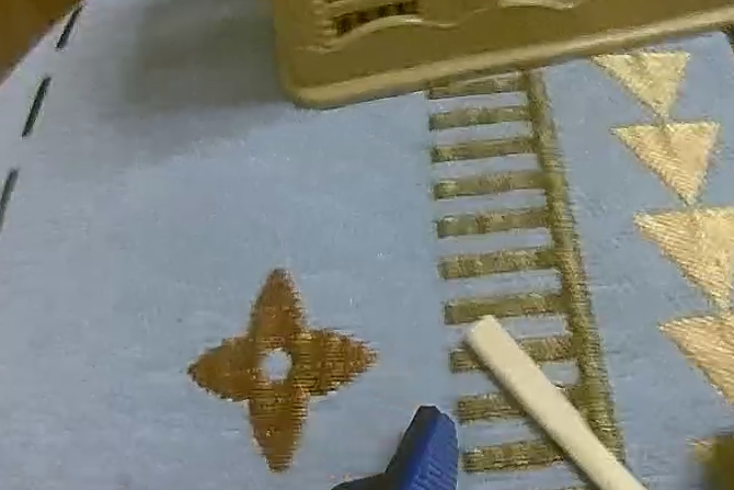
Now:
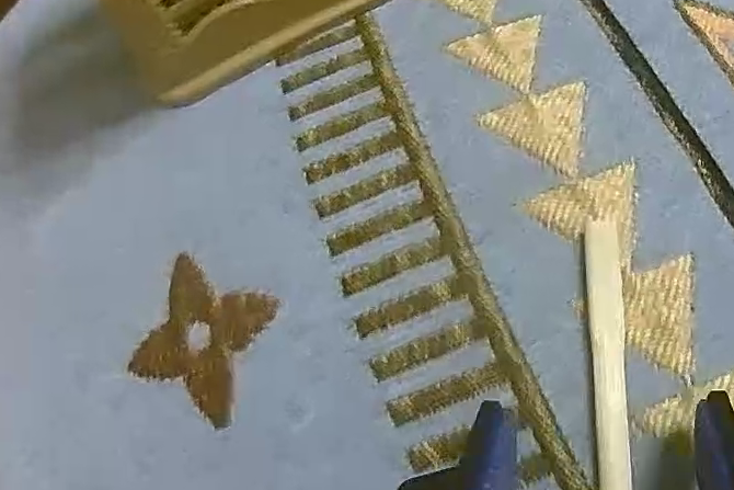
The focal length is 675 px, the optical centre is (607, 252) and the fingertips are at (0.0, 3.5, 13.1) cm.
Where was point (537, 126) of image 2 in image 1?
[696, 244]
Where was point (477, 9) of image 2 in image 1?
[654, 98]
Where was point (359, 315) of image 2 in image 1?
[463, 397]
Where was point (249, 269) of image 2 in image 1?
[350, 309]
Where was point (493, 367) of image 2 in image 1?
out of view
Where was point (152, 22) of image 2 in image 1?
[307, 12]
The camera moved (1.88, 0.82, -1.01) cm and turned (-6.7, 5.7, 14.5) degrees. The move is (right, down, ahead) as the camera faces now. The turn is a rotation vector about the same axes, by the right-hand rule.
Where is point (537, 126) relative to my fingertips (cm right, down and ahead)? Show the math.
In image 1: (696, 244)
Lens distortion: small
Without the rotation = (696, 244) rotated by (6.7, -5.7, -14.5) degrees = (615, 152)
Disparity in x = 615 - 537 = 78 px
Pixels from centre = 615 - 607 = 8 px
Depth = (focal length * move right - pixels from centre * move ahead) / disparity = (675 * 1.88 - 8 * (-1.01)) / 78 = (1269 - (-8.08)) / 78 = 1277.08 / 78 = 16.4 cm
Right of the camera = (x - centre x) * depth / focal length = (537 - 607) * 16.4 / 675 = -1.7 cm
Down from the camera = (y - centre y) * depth / focal length = (126 - 252) * 16.4 / 675 = -3.1 cm
Offset = (right, down, depth) - fingertips = (-1.7, -3.1, 16.4) - (0.0, 3.5, 13.1) = (-1.7, -6.6, 3.3) cm
Between the fingers? no
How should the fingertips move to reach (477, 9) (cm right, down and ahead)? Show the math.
In image 1: (654, 98)
Lens distortion: too large to triangulate
Depth ~ 17.8 cm
Right of the camera ~ -3.6 cm
Down from the camera ~ -6.8 cm
Offset = (right, down, depth) - fingertips = (-3.6, -6.8, 17.8) - (0.0, 3.5, 13.1) = (-3.6, -10.3, 4.7) cm
Between the fingers? no
